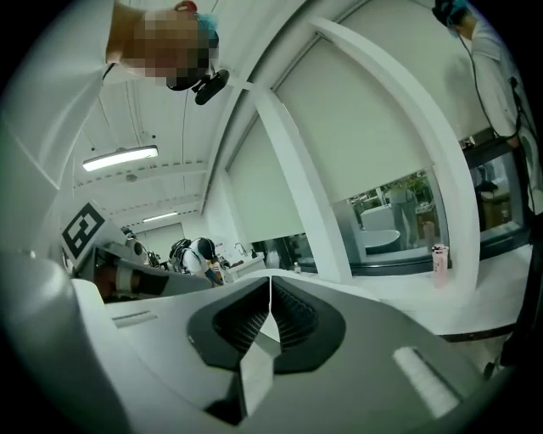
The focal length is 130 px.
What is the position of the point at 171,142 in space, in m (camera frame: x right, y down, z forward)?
(-1.674, -1.220, 1.670)

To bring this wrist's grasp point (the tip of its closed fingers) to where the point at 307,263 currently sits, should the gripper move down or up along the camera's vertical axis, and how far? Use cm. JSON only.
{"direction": "down", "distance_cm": 63.0}

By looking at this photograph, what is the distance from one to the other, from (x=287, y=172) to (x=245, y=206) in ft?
4.220

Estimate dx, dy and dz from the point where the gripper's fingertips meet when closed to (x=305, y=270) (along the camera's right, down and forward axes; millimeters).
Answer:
(446, 676, 1467)

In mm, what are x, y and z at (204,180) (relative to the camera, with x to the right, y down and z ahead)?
(-1823, -952, 3187)

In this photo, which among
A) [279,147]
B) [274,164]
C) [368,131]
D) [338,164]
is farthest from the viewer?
[274,164]

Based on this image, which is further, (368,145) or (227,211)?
(227,211)

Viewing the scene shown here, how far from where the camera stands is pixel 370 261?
104.1 cm

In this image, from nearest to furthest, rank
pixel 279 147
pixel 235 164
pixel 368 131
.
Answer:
pixel 368 131, pixel 279 147, pixel 235 164

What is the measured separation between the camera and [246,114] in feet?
4.918

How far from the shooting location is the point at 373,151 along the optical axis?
66.1 cm

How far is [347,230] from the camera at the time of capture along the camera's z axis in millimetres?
1183

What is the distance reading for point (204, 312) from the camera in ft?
0.182

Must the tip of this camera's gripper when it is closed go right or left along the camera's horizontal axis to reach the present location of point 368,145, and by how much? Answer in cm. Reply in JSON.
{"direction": "right", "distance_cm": 65.8}

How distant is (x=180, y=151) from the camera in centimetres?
194.6

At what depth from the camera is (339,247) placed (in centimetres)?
97.7

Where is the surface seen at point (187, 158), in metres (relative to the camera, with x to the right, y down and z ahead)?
(-1.715, -1.148, 2.221)

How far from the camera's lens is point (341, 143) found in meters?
0.821

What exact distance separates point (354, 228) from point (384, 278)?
0.552 m

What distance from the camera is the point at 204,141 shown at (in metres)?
2.007

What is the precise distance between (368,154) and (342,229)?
0.735m

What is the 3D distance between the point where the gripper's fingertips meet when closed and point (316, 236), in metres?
0.992

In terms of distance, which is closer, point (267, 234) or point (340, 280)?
point (340, 280)

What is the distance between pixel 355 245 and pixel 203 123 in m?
2.629

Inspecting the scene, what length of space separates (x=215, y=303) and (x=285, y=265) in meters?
1.892

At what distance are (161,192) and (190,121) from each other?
2.450 m
